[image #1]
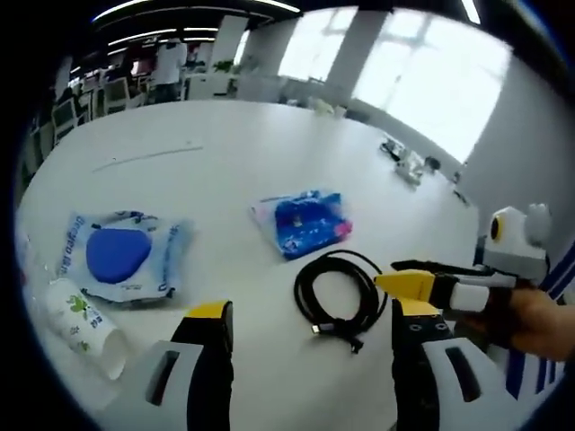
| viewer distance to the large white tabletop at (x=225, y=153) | 0.369 m |
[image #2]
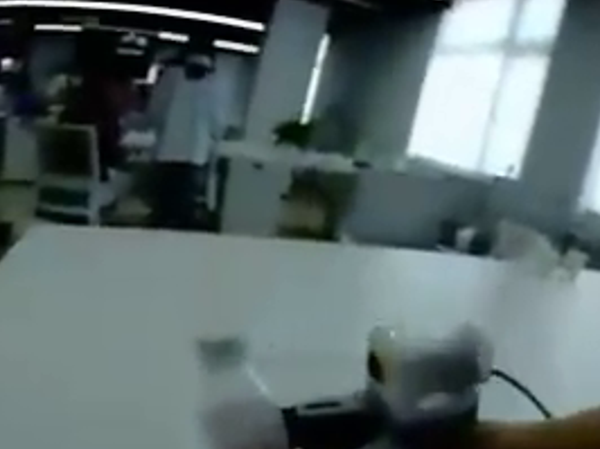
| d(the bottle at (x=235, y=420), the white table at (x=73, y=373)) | 0.328 m |
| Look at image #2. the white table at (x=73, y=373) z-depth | 0.505 m |
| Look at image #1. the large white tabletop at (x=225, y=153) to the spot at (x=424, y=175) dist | 0.941 m |
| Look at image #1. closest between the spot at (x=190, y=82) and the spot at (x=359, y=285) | the spot at (x=359, y=285) |
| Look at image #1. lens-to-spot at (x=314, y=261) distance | 0.229 m |
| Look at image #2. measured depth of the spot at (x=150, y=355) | 0.577 m |
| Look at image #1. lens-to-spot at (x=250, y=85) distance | 1.542 m |
